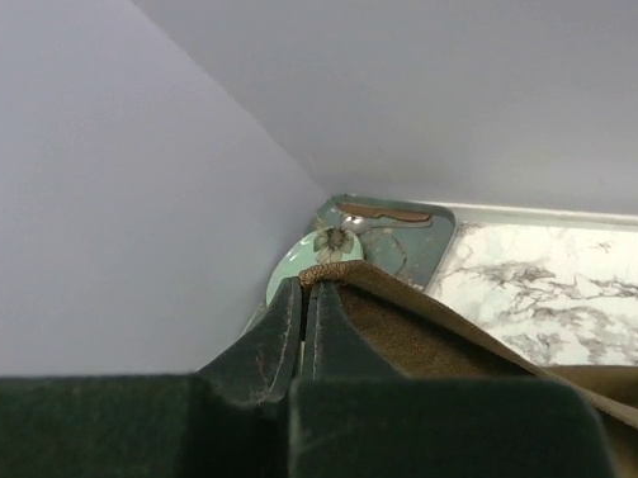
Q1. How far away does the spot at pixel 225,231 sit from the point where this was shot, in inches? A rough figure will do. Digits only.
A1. 33

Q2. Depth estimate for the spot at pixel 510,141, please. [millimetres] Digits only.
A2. 590

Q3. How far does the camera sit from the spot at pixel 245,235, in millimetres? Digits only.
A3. 874

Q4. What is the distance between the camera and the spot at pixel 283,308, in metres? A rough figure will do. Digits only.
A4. 0.12

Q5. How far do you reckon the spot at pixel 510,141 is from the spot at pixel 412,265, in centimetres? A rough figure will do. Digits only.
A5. 24

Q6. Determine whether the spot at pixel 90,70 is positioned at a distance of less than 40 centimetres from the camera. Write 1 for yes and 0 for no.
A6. 0

